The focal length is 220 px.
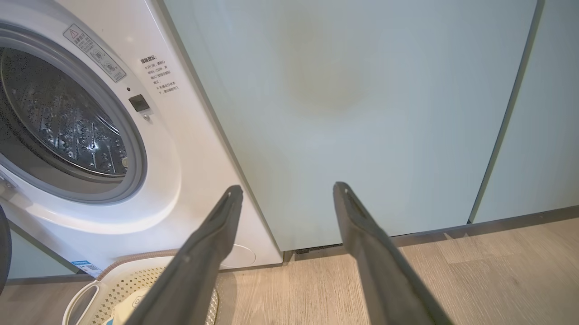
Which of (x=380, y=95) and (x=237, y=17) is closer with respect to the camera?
(x=237, y=17)

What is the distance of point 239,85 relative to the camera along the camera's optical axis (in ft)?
0.94

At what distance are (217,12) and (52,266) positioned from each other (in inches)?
32.53

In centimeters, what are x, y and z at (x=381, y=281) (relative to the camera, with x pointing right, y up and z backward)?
(2.7, -3.4, -6.3)

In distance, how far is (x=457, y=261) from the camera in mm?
493

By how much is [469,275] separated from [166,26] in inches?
27.77

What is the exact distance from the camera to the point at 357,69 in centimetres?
27.5

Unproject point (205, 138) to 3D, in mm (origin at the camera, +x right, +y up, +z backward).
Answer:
(-128, 38, -336)

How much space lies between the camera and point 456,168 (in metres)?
0.38

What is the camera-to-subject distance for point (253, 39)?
25.4 centimetres

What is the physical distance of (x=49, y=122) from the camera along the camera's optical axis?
0.42m

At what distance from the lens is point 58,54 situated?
0.28 m

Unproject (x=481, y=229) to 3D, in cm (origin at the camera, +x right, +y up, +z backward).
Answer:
(48.4, -16.7, -53.5)

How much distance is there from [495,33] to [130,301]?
0.88 meters

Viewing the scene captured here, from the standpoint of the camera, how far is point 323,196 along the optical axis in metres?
0.41

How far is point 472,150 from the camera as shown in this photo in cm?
35.5

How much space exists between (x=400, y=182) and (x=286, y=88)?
0.868 ft

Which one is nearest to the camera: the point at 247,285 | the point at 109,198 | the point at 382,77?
the point at 382,77

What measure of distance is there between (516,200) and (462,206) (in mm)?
115

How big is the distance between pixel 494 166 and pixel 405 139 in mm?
190

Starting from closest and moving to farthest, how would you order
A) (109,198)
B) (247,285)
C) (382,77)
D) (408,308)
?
(408,308) → (382,77) → (109,198) → (247,285)

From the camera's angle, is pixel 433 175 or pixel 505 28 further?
pixel 433 175

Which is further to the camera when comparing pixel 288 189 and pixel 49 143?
pixel 49 143
